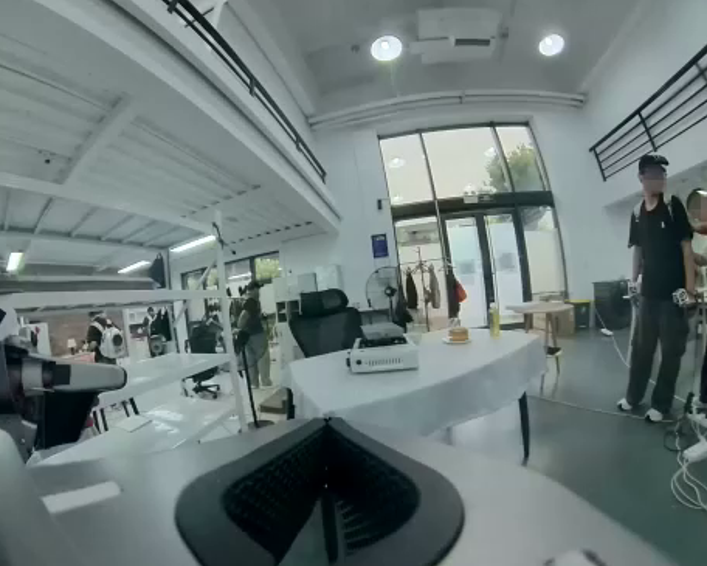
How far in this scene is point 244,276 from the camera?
5.083 meters

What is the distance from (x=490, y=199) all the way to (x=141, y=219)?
208.27 inches

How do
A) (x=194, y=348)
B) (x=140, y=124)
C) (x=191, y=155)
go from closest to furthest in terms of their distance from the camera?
(x=140, y=124) < (x=191, y=155) < (x=194, y=348)

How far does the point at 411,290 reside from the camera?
13.361 ft

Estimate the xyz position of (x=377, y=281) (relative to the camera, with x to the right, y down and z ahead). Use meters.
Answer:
(0.444, -0.032, 4.323)

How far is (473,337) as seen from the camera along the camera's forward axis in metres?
1.203

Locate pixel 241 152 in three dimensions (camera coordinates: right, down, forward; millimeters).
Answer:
(-955, -1166, 1805)

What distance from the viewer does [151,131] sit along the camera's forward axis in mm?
1411

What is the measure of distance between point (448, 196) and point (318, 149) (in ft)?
9.459

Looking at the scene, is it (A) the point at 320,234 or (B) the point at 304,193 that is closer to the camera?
(B) the point at 304,193

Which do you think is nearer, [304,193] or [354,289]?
[304,193]

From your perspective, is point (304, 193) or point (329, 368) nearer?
point (329, 368)

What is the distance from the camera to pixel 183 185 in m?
2.368

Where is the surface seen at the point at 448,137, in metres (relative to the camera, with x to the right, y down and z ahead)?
(2.086, -3.160, 4.592)

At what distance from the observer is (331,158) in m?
4.710

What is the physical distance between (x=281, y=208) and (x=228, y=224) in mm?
1051

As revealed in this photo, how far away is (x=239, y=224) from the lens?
400.5cm

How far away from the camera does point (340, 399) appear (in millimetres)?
639

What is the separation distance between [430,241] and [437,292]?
41.48 inches

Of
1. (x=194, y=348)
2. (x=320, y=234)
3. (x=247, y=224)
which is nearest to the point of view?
(x=194, y=348)

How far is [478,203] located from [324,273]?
3324 millimetres

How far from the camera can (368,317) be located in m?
4.338

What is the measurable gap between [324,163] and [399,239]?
2.241 m
